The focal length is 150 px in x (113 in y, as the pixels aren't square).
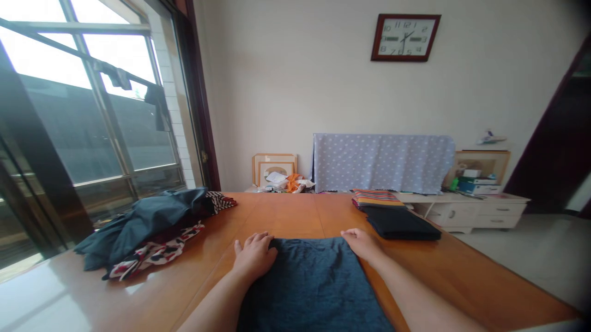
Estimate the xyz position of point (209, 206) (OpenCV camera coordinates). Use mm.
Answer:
(-374, 209, 633)

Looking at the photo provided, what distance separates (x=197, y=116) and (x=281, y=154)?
0.84 m

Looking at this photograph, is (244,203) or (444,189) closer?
(244,203)

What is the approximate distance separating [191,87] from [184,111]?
23.8cm

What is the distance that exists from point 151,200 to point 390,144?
1.70 metres

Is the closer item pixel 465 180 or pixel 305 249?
pixel 305 249

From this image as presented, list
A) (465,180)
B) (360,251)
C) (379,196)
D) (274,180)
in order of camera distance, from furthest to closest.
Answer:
(465,180) → (274,180) → (379,196) → (360,251)

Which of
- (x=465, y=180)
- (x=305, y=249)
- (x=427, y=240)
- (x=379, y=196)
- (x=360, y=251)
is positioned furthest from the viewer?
(x=465, y=180)

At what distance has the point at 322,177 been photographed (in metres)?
1.43

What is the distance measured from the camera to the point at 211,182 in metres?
1.50

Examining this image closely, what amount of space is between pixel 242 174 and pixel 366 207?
4.482 ft

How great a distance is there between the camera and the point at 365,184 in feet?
4.89

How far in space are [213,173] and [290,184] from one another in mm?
797

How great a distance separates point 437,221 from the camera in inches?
65.13

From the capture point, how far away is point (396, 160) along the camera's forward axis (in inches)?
57.38

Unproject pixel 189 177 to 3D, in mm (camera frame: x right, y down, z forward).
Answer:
(-1058, 91, 1447)

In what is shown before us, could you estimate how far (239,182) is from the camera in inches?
65.15

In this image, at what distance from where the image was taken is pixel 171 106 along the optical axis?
1237 millimetres

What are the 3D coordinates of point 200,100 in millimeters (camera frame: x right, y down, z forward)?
(-782, -755, 1196)

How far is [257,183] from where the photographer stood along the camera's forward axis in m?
1.67

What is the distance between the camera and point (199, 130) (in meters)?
1.25

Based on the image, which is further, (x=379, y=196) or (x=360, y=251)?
(x=379, y=196)

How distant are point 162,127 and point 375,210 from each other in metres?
2.98
